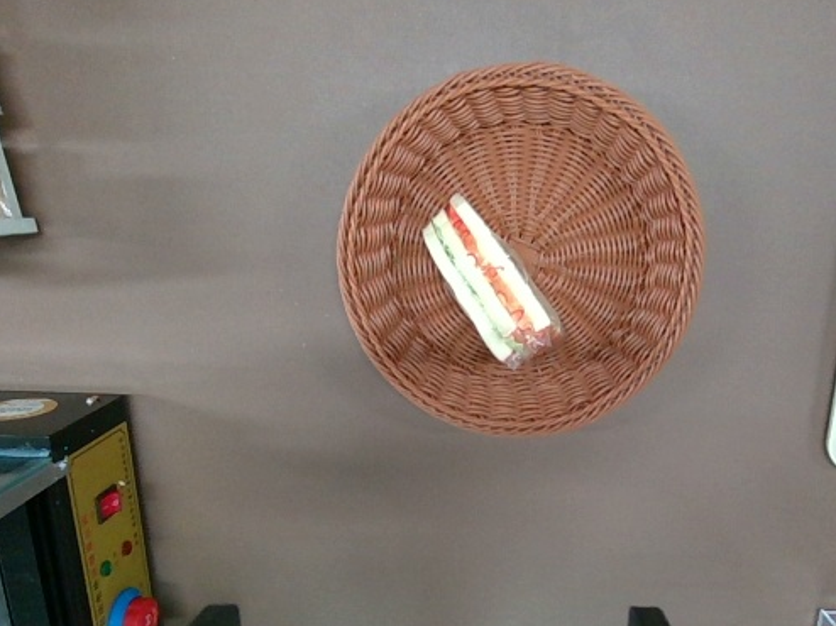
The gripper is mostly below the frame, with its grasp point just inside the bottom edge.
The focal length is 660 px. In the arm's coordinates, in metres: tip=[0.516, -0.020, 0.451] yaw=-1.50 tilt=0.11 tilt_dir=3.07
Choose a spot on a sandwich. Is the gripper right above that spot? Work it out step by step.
Sandwich: at (489, 281)
Going straight down, the gripper lands at: (479, 332)
Gap right in the image ≈ 0.011 m
Gap up in the image ≈ 0.051 m
Image right, in the arm's axes = (cos(yaw), sin(yaw)) = (cos(-1.50), sin(-1.50)) = (0.071, -0.997)
Image up, in the arm's axes = (-sin(yaw), cos(yaw)) = (0.997, 0.071)
Move = gap right * image right + gap up * image up = 0.011 * (0.071, -0.997) + 0.051 * (0.997, 0.071) = (0.052, -0.007) m
Target = tip + move = (0.516, -0.020) + (0.052, -0.007) = (0.568, -0.027) m
Length of the move = sqrt(0.052^2 + (-0.007)^2) = 0.052 m
Lined up (within 0.02 m)? 0.052 >= 0.02, so no
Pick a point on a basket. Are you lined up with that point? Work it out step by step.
Basket: at (603, 357)
Going straight down, the gripper lands at: (479, 332)
Gap right in the image ≈ 0.110 m
Gap up in the image ≈ -0.022 m
Image right, in the arm's axes = (cos(yaw), sin(yaw)) = (cos(-1.50), sin(-1.50)) = (0.071, -0.997)
Image up, in the arm's axes = (-sin(yaw), cos(yaw)) = (0.997, 0.071)
Move = gap right * image right + gap up * image up = 0.110 * (0.071, -0.997) + (-0.022) * (0.997, 0.071) = (-0.014, -0.111) m
Target = tip + move = (0.516, -0.020) + (-0.014, -0.111) = (0.502, -0.131) m
Length of the move = sqrt((-0.014)^2 + (-0.111)^2) = 0.112 m
Lined up (within 0.02 m)? 0.112 >= 0.02, so no
